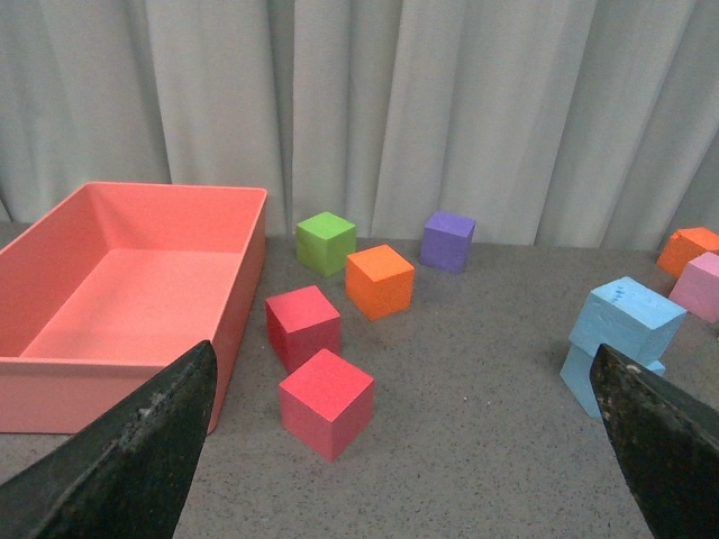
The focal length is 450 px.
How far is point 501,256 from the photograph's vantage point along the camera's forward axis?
706 millimetres

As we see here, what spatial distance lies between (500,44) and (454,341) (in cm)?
38.8

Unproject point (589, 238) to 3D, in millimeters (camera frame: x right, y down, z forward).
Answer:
(372, -61, 721)

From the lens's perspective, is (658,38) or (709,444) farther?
(658,38)

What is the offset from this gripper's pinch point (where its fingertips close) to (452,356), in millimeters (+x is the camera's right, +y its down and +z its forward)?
(95, 72, 404)

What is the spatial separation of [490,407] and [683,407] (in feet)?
1.292

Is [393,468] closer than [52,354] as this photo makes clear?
Yes

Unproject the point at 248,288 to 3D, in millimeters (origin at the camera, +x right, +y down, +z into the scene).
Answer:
(-128, 14, 524)

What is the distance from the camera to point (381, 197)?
0.692 m

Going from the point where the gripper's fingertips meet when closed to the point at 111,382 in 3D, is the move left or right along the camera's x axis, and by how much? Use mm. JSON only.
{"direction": "left", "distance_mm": 200}

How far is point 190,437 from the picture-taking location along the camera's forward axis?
3.41 inches

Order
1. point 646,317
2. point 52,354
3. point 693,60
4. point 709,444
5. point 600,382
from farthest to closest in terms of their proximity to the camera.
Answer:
point 693,60, point 52,354, point 646,317, point 600,382, point 709,444

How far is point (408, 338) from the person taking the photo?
0.527m

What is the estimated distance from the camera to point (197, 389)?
88 millimetres

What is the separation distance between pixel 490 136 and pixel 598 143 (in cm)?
16.0

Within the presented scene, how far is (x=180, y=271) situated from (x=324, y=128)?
0.922 ft

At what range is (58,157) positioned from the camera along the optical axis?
660 millimetres

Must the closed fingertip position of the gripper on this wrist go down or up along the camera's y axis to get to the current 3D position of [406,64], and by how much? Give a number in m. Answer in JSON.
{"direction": "up", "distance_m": 0.294}

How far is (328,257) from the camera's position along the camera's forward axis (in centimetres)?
60.5

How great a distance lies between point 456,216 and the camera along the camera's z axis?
0.658 meters

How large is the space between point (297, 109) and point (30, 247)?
35.7cm

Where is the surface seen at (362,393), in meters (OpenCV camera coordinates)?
(0.003, 0.099, 0.380)

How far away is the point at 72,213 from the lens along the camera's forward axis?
1.836 ft

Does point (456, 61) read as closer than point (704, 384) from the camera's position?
No

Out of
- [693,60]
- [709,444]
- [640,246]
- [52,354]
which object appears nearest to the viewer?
[709,444]

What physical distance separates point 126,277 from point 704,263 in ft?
2.518

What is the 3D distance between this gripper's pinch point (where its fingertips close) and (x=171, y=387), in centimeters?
4.9
